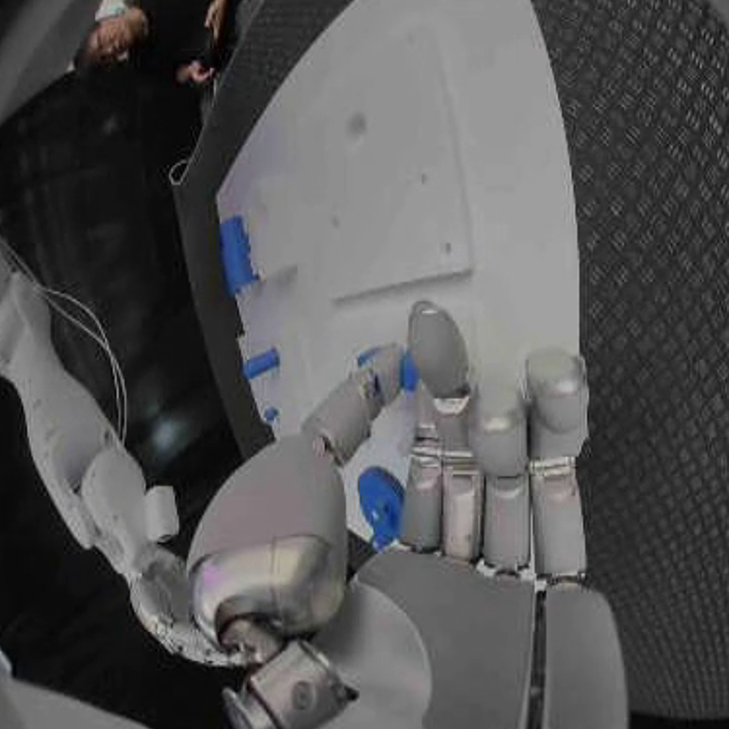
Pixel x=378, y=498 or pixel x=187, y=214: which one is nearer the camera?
pixel x=378, y=498
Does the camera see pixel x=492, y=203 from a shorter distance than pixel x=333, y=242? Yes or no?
yes
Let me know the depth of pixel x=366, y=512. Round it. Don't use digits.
twenty-one centimetres
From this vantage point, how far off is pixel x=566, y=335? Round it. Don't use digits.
ten centimetres
